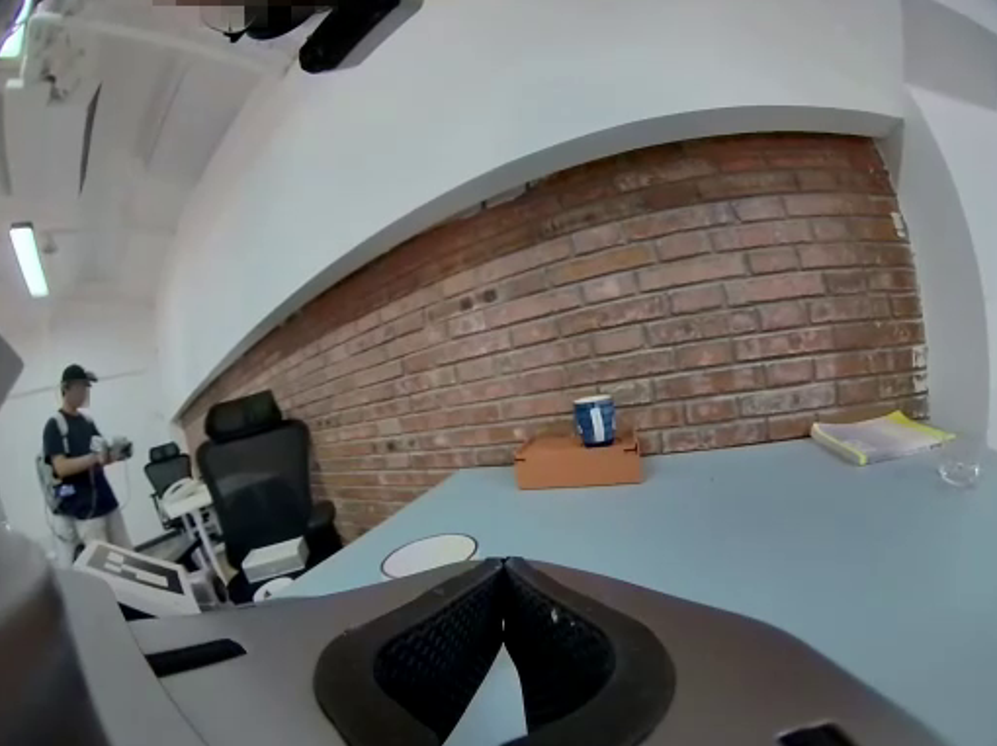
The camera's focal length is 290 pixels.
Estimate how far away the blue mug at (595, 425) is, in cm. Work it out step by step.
Physical span ≈ 8.8 cm
Edges: (595, 397), (595, 446)
Span in pixels = 446 - 397 = 49 px
Depth = focal length * physical span / span in pixels = 290 * 8.8 / 49 = 52.1 cm
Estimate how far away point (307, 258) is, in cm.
76.7
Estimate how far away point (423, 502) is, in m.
0.628
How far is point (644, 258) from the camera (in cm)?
54.2
